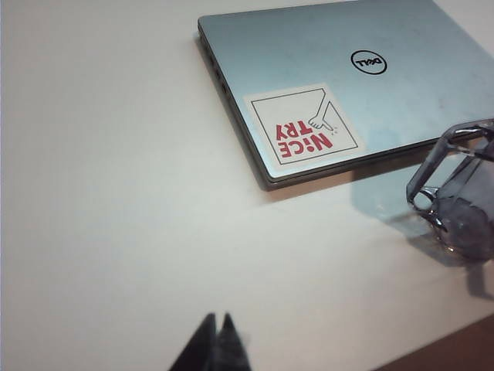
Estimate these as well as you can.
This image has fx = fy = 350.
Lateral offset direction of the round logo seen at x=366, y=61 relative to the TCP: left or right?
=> right
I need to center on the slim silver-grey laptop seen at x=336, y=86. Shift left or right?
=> right
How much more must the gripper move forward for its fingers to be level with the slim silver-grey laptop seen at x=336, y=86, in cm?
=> 29.6 cm
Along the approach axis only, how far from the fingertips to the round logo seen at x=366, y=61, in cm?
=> 33.8 cm
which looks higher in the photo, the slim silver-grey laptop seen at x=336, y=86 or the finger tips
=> the slim silver-grey laptop seen at x=336, y=86
